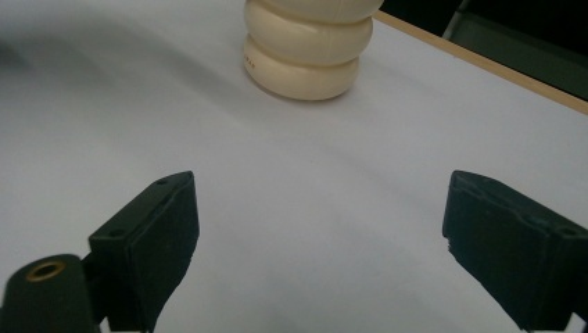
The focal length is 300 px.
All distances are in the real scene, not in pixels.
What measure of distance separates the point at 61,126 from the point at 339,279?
194 millimetres

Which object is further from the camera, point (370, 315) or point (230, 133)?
point (230, 133)

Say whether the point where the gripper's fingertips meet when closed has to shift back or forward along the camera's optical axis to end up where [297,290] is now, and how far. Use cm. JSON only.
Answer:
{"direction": "forward", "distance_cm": 3.5}

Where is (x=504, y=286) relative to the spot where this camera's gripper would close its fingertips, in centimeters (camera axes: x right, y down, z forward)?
(4.2, 2.2, -4.0)

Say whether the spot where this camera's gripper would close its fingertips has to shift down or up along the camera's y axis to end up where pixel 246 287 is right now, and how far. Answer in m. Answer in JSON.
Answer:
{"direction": "down", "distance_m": 0.052}

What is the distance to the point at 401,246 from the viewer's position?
6.88 inches

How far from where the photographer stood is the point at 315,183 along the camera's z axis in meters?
0.195

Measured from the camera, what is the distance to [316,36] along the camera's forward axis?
20.6cm

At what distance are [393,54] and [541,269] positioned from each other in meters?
0.323

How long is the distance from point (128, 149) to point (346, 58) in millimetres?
163

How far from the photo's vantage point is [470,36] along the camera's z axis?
1.414 m

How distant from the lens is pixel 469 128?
0.886 feet

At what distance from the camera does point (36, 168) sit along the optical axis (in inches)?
6.59

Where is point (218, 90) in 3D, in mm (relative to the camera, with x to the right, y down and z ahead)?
(-61, -61, 243)

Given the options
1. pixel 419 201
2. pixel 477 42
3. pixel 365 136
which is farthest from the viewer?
pixel 477 42

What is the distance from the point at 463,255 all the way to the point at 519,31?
1.657 meters

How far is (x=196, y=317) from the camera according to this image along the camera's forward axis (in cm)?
13.2

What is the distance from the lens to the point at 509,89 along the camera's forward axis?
0.335 meters

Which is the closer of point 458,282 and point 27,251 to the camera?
point 27,251

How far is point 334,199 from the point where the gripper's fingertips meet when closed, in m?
0.080

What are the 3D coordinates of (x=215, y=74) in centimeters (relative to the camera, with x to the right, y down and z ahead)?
(-6.7, -7.9, 25.8)

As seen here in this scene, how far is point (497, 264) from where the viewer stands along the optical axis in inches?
2.90

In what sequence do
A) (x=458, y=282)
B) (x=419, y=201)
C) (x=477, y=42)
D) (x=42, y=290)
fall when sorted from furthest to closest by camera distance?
(x=477, y=42) → (x=419, y=201) → (x=458, y=282) → (x=42, y=290)

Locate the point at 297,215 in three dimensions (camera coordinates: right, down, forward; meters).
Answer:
(0.002, 0.029, 0.177)

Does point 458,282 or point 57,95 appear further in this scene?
point 57,95

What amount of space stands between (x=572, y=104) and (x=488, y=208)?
1.423 feet

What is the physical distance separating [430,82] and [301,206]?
0.222 metres
